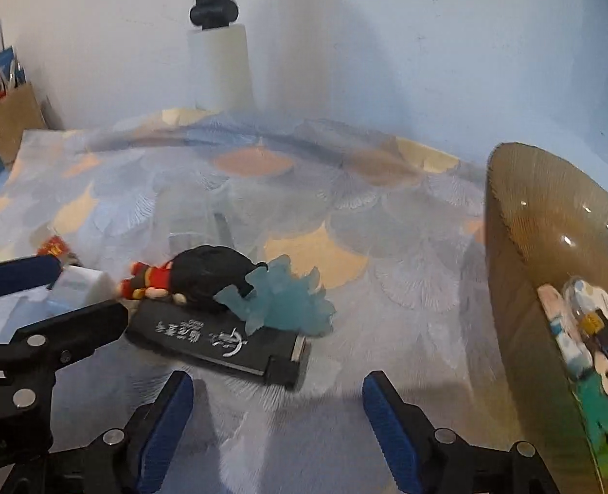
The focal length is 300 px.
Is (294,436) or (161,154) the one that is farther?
(161,154)

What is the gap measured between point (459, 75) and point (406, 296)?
0.222m

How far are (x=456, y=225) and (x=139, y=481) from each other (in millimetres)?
219

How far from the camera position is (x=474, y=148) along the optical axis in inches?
10.29

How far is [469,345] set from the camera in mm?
130

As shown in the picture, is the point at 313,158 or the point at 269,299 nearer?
the point at 269,299

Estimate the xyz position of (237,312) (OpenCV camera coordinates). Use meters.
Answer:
(-0.027, 0.026, 0.117)

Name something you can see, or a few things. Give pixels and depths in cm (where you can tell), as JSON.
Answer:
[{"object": "ribbed amber glass bowl", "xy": [515, 245]}, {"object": "pale blue translucent toy", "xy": [279, 301], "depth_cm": 12.0}, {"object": "cardboard pen holder", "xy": [14, 119]}]

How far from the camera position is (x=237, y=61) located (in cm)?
19.4

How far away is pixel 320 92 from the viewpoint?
0.270m

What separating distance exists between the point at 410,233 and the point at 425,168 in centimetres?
7.0

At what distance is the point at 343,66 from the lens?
9.70 inches

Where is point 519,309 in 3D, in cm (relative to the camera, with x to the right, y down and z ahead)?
(6.4, 1.5, 7.0)

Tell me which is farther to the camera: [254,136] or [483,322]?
[254,136]

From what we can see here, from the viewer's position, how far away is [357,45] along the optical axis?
0.750 feet

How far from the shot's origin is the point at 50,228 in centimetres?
17.9

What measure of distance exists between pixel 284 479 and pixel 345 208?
0.517ft

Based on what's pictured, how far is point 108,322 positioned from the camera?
0.330 ft
